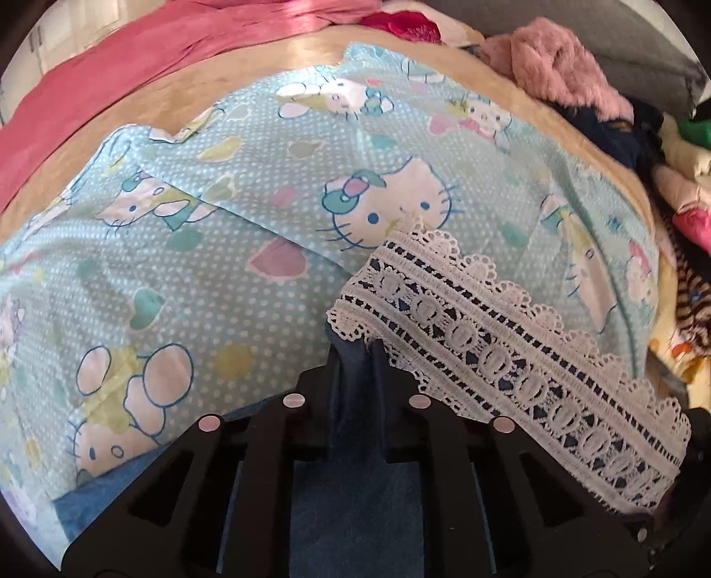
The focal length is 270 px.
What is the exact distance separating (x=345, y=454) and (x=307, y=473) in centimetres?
1.7

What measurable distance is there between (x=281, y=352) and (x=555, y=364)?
0.383 ft

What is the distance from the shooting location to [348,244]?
149mm

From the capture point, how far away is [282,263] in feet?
0.47

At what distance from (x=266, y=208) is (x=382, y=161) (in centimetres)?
9.0

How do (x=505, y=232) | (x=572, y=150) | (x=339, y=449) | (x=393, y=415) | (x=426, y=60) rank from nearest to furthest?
(x=393, y=415), (x=339, y=449), (x=505, y=232), (x=572, y=150), (x=426, y=60)

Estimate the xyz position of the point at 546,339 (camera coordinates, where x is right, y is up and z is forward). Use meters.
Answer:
(0.076, -0.022, 0.087)

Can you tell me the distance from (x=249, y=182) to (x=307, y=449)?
169 millimetres

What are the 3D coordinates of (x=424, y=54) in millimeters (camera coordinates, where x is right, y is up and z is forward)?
(148, 494, 424)

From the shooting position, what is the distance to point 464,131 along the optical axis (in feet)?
0.77

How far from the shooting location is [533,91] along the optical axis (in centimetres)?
40.3

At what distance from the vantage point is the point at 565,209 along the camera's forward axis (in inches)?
7.34

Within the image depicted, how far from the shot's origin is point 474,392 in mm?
94

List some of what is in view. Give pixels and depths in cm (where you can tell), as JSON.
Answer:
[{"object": "blue denim pants", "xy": [355, 489], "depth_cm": 8.3}, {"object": "pink quilt", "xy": [111, 58]}, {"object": "tan blanket", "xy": [276, 58], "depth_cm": 34.3}, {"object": "bed sheet", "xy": [221, 248], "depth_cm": 14.5}, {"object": "fluffy pink garment", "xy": [555, 62]}]

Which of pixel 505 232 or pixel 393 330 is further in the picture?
pixel 505 232

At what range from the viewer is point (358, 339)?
11.0 centimetres

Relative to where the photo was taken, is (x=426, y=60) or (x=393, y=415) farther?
(x=426, y=60)

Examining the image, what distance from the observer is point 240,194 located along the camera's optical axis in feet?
0.54
